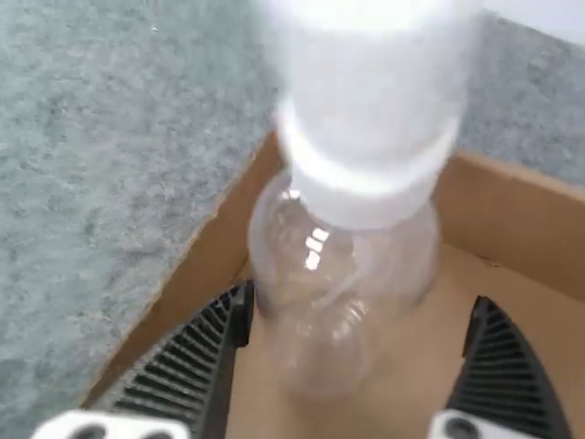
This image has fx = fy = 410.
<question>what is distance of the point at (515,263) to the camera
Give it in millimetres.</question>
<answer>I'd estimate 201 mm.</answer>
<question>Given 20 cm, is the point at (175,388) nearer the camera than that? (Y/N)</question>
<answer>Y</answer>
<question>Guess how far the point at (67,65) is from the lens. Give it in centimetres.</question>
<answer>I'd estimate 29.0 cm.</answer>
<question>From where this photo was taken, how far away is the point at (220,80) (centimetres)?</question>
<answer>Close to 28.4 cm.</answer>
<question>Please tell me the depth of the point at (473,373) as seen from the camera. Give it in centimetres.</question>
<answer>Roughly 9.1 cm.</answer>
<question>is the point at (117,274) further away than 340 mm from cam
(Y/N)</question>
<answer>N</answer>
